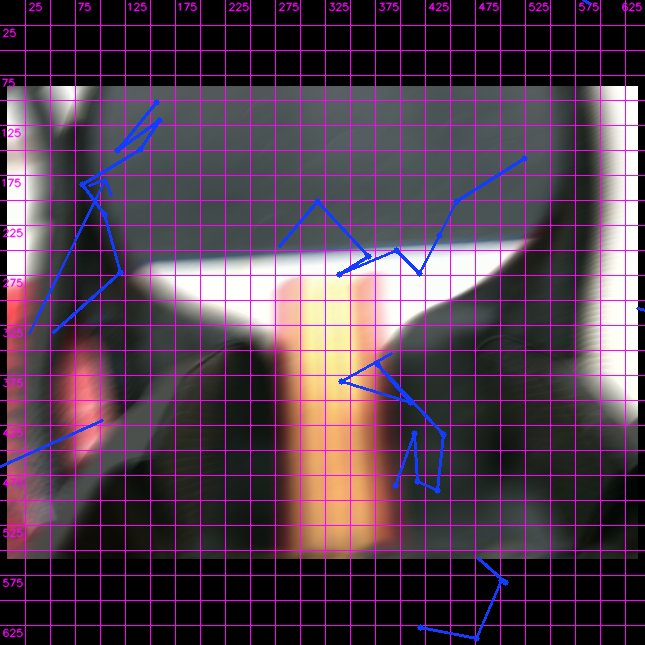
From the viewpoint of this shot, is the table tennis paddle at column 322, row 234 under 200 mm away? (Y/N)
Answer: Y
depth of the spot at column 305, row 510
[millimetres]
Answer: 86 mm
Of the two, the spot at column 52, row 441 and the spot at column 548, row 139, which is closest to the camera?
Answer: The spot at column 52, row 441
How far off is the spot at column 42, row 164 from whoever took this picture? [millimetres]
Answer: 125 mm
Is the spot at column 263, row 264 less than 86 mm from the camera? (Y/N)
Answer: N
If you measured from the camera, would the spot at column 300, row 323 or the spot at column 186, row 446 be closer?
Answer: The spot at column 186, row 446
